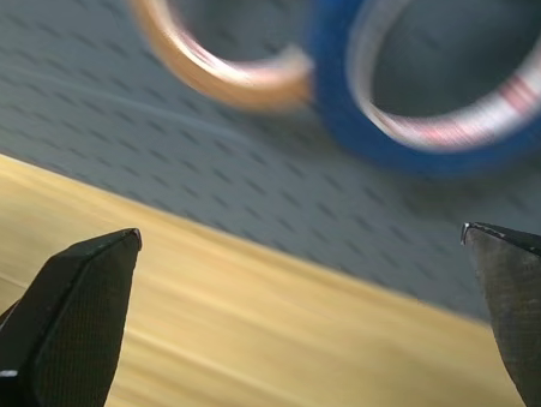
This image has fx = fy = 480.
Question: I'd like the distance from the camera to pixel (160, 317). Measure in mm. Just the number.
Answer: 296

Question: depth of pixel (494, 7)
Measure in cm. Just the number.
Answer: 17.7

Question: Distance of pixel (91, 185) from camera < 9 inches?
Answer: No.

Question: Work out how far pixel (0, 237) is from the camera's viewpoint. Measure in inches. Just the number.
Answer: 13.0

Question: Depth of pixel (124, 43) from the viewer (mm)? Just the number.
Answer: 266

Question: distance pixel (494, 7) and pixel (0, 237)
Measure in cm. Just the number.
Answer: 33.4

